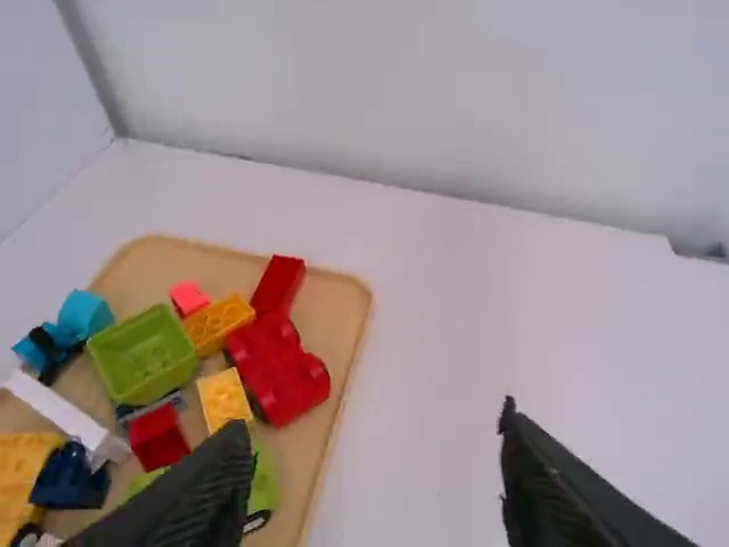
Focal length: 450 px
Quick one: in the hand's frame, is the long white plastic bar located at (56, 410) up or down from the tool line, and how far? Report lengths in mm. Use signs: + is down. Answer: 149
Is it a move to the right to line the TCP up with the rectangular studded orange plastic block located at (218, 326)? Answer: No
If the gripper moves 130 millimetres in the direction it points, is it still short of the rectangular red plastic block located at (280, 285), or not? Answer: Yes
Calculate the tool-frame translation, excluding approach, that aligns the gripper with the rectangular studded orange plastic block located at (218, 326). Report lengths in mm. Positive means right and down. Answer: [-135, 134]
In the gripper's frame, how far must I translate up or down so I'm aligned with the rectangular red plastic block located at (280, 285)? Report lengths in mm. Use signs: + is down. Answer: 117
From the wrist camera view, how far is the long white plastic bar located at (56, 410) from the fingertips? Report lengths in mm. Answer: 318
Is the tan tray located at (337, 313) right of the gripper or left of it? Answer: left
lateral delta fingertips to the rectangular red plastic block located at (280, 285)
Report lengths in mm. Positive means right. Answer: -88
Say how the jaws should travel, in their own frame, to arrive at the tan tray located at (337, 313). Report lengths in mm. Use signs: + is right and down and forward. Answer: [-35, 145, 296]
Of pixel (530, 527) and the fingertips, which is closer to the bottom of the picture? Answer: Pixel (530, 527)
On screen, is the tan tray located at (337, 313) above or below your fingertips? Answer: Above
